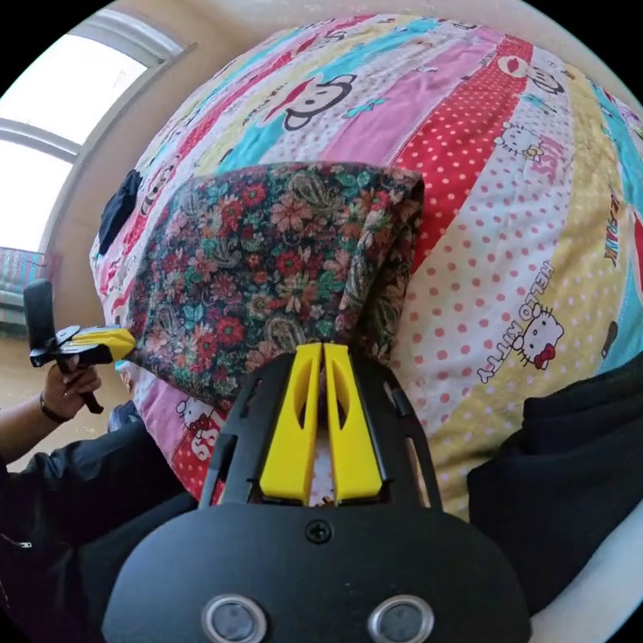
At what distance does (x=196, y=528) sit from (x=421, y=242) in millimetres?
236

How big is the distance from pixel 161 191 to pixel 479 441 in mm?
741

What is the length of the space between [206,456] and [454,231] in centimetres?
36.1

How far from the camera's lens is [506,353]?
0.15 m

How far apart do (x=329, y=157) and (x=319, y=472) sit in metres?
0.36

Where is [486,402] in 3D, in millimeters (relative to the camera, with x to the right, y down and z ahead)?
(136, 61, 150)

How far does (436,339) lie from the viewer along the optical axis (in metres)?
0.17

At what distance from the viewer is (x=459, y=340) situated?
16.8cm

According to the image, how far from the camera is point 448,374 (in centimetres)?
16.6

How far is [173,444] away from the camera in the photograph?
245 mm

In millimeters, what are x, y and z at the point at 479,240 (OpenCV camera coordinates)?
(143, -79, 175)

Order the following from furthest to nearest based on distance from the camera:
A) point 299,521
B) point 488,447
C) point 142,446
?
point 142,446, point 488,447, point 299,521

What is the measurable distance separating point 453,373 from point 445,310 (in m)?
0.05

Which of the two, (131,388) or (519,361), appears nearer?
(519,361)

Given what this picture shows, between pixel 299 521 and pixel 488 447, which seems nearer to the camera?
pixel 299 521

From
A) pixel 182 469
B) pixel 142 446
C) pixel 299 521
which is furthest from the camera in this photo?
pixel 142 446

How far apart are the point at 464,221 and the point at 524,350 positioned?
12.7cm

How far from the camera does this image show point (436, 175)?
0.20 metres

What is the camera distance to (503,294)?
0.16 metres

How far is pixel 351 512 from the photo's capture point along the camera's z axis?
4.2cm

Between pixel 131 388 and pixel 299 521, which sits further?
pixel 131 388

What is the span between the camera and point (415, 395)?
0.17 m

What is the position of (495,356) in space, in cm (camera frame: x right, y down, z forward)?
(14.2, 2.3, 15.3)
